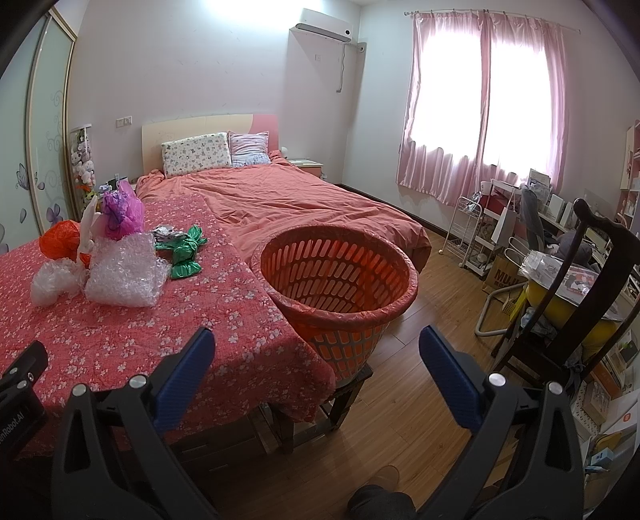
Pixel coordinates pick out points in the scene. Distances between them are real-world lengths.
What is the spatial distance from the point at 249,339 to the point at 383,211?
126.7 centimetres

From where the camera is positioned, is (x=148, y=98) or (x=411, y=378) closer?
(x=411, y=378)

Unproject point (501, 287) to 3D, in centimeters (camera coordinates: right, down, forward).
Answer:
(140.8, 19.8, 151.6)

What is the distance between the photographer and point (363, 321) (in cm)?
29.7

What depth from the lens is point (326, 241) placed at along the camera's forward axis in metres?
0.536

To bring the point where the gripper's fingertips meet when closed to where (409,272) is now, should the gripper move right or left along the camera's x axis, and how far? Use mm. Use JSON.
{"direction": "right", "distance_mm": 152}

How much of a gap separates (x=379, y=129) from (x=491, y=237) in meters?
1.926

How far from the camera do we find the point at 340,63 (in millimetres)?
2507

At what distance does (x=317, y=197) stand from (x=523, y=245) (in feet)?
4.937

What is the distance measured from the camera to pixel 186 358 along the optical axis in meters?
0.079

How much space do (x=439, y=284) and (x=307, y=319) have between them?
1.649 m

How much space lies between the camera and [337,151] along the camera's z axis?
324.0cm

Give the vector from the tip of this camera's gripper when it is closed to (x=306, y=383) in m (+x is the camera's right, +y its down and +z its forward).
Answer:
(-0.017, 0.117, 0.154)

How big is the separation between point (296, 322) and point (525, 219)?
1304mm

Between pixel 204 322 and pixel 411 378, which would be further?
pixel 411 378

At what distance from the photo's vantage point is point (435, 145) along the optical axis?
2178mm

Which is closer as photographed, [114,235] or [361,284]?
[114,235]

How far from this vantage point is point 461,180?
201.7cm

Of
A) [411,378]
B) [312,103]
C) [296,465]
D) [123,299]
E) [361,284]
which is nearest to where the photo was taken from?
[123,299]

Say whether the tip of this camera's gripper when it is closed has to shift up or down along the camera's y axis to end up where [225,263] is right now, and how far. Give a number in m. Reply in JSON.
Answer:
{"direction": "up", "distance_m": 0.035}

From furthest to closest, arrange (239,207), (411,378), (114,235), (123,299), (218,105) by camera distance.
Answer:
(218,105), (239,207), (411,378), (114,235), (123,299)

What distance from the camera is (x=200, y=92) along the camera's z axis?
1.876 metres

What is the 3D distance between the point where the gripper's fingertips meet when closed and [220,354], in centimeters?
14.2

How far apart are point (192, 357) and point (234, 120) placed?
2735 mm

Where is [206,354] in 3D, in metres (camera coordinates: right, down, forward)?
(-0.050, 0.041, 0.096)

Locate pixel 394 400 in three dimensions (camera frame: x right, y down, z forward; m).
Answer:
(0.326, 0.598, 0.909)

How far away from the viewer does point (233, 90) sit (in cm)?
206.8
